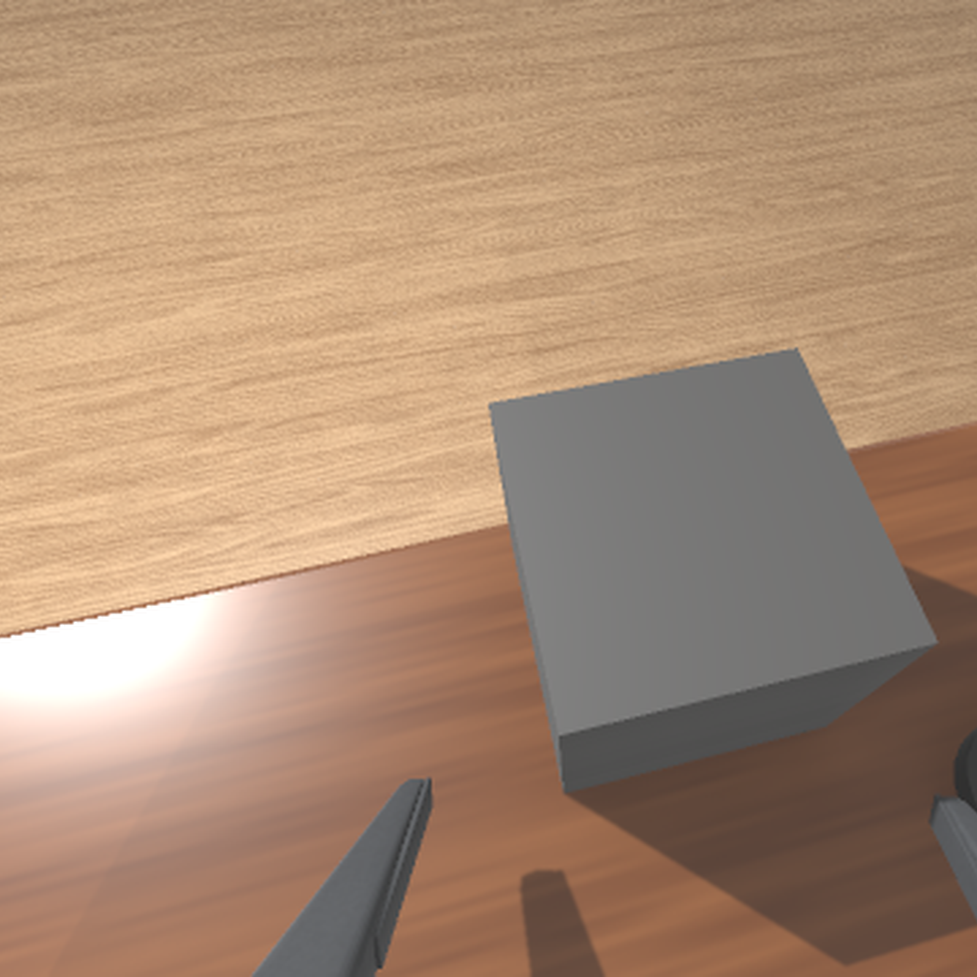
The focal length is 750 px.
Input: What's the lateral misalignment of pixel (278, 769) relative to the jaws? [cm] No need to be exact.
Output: 6 centimetres left.
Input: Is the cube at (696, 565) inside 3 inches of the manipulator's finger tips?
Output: Yes.
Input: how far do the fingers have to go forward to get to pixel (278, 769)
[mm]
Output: Roughly 15 millimetres.
